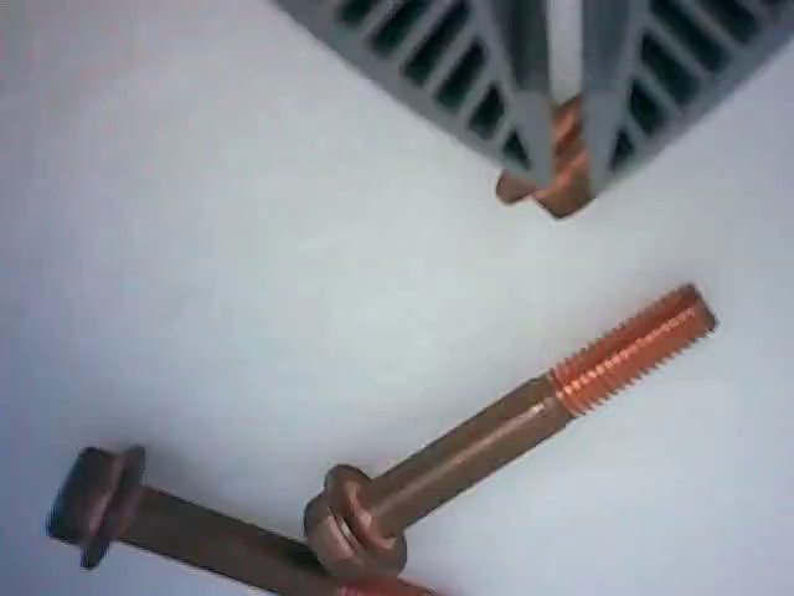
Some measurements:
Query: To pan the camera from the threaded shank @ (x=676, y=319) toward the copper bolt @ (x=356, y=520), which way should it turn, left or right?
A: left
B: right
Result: A
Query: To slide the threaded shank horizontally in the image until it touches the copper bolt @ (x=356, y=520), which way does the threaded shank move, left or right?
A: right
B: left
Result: B
